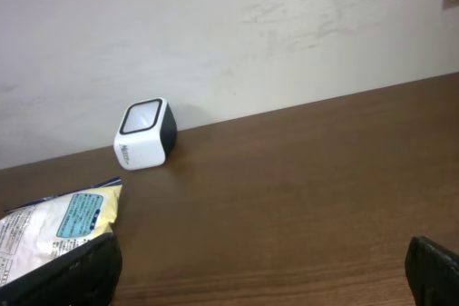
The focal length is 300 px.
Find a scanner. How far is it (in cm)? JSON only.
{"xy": [144, 135], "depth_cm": 51.1}
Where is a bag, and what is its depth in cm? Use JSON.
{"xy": [48, 226], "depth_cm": 33.4}
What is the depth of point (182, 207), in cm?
41.2
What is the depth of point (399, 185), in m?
0.351
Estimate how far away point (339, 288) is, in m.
0.258
